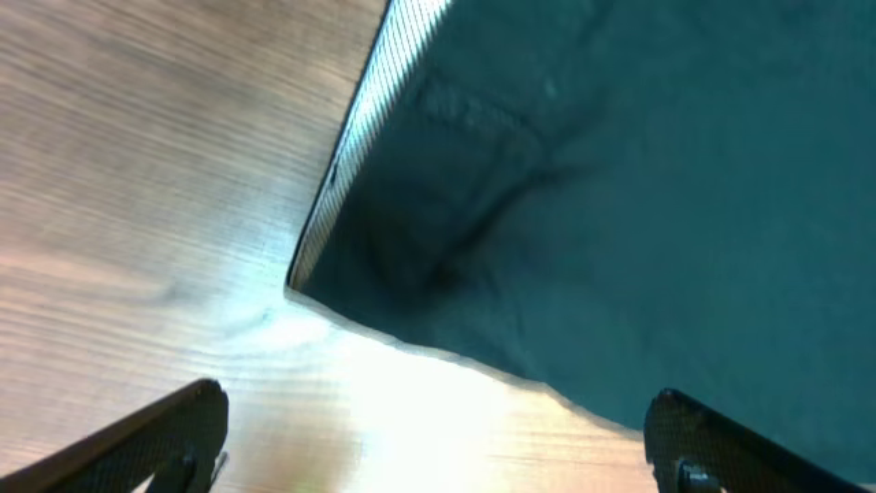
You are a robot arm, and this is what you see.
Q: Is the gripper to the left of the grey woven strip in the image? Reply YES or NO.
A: NO
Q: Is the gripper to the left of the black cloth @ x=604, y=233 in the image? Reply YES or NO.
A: YES
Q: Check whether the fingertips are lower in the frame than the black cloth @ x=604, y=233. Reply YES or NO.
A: YES
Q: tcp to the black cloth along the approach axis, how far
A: 10.5 cm
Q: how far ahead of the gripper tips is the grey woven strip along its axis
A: 9.1 cm
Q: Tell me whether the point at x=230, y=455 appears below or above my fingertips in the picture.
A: below
